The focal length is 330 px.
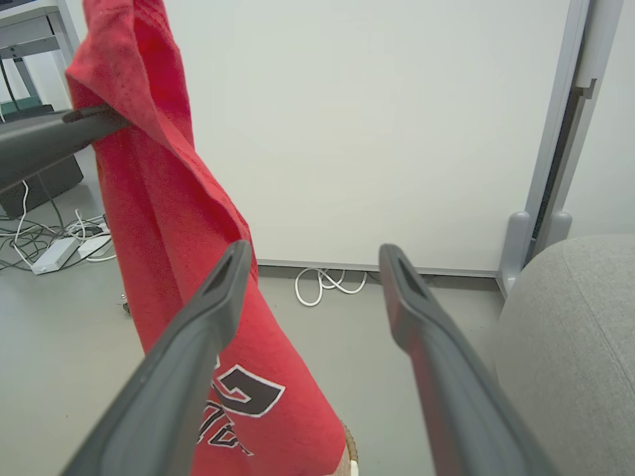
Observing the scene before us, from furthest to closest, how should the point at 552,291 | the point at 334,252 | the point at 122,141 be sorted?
1. the point at 334,252
2. the point at 552,291
3. the point at 122,141

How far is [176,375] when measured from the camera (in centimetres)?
6.5

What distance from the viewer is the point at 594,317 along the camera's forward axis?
31.6 cm

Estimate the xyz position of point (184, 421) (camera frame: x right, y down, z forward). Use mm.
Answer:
(-26, 36, 62)

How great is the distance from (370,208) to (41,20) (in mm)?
984

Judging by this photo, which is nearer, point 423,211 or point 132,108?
point 132,108

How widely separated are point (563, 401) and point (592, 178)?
1.696 feet

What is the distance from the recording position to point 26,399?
0.683 metres

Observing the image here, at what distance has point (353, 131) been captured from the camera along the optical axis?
2.202 ft

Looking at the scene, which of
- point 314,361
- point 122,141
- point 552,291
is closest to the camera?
point 122,141

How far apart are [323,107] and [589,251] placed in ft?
1.670

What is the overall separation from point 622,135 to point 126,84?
0.781 meters

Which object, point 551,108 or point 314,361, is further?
point 314,361

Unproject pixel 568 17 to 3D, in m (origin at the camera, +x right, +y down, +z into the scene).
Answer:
(0.405, -0.357, 0.494)

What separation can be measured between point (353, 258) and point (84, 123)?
746 mm

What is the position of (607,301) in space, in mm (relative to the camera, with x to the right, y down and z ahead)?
(297, 65, 319)

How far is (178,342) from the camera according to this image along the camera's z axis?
0.071m

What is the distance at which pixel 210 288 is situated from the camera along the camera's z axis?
8.9 centimetres

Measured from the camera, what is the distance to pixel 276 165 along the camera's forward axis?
2.465 feet

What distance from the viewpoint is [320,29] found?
1.911ft

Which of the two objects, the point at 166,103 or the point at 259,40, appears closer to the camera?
the point at 166,103

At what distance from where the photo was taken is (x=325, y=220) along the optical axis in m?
0.802

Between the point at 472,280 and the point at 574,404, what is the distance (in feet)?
2.029
